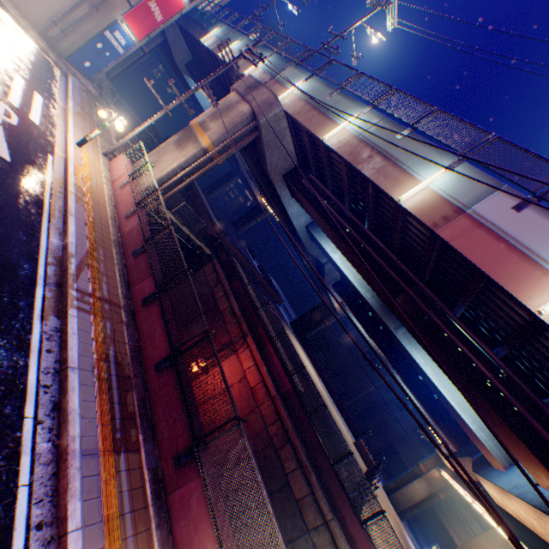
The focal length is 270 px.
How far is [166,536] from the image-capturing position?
210 inches

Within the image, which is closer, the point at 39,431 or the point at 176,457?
the point at 39,431

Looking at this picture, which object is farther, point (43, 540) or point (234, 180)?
point (234, 180)

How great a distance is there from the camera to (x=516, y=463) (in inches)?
110

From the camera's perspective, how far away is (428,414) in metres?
23.3

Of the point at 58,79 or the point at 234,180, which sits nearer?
the point at 58,79

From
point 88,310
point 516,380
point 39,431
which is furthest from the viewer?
point 516,380

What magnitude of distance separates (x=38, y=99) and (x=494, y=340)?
67.9ft

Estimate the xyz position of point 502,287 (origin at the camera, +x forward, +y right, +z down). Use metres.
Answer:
(7.30, 6.06, 0.35)

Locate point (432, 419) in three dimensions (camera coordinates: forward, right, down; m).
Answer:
(22.53, 12.99, 11.86)

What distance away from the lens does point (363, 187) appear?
1205 centimetres

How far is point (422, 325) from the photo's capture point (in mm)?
10719

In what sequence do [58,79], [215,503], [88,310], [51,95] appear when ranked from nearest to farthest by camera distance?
[215,503]
[88,310]
[51,95]
[58,79]

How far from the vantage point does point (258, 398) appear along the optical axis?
1661cm

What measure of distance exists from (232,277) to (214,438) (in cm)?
1646

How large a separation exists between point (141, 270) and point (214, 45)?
75.4ft

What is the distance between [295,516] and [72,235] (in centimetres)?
1570

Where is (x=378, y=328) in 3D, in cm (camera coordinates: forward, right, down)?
(2719, 1032, 531)

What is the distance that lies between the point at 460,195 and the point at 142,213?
11894 mm

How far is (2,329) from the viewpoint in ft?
16.9

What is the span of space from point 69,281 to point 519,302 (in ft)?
37.9

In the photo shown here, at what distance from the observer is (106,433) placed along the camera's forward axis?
5527 millimetres

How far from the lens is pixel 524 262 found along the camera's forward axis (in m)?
7.37
